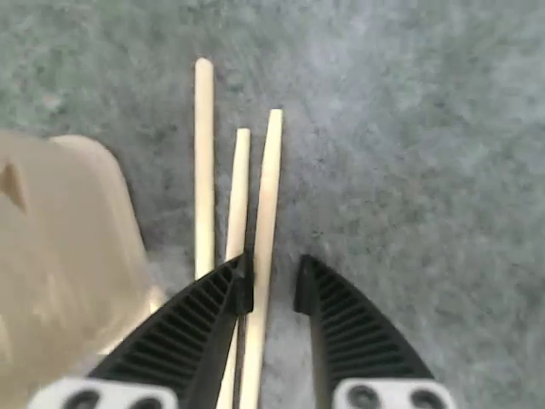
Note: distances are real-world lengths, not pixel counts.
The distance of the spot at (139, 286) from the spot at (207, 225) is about 0.031 m.
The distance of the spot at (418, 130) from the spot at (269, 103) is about 0.049 m.
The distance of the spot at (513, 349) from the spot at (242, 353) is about 0.088 m.
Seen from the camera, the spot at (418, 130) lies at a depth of 0.124 m.
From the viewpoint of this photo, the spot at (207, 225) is 0.128 m away.
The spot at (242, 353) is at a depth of 0.133 m.
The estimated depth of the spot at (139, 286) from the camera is 0.130 m.
